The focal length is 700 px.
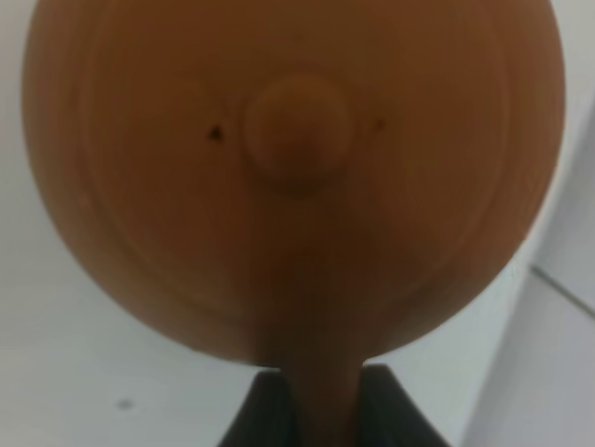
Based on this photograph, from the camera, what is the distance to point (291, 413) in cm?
10.2

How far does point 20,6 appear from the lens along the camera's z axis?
16.7 cm

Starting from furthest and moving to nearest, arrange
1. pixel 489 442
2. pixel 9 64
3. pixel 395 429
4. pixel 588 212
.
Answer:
pixel 489 442
pixel 588 212
pixel 9 64
pixel 395 429

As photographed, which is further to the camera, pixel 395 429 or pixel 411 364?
pixel 411 364

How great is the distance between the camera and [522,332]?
37.0cm

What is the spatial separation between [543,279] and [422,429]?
278mm

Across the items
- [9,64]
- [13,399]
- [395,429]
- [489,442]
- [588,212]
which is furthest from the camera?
[489,442]

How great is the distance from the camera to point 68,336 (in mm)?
225

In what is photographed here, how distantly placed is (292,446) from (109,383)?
0.157 m

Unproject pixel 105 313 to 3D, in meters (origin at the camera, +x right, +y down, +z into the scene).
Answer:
(-0.063, 0.029, 0.228)

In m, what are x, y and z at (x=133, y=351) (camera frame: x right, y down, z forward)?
(-0.056, 0.044, 0.242)

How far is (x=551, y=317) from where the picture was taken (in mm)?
365

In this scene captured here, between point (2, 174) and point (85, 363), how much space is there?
0.076 meters

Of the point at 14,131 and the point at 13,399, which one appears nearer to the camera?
the point at 14,131

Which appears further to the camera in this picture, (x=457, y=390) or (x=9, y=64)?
(x=457, y=390)

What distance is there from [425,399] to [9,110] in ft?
0.839

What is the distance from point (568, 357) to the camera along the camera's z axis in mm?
372

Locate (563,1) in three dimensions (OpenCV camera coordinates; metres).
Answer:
(0.094, -0.078, 0.250)

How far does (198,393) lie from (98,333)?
0.055 m

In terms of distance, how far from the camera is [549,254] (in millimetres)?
341

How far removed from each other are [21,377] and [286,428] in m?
0.154

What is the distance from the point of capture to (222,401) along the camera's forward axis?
0.278 meters

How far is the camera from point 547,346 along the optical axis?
1.226ft
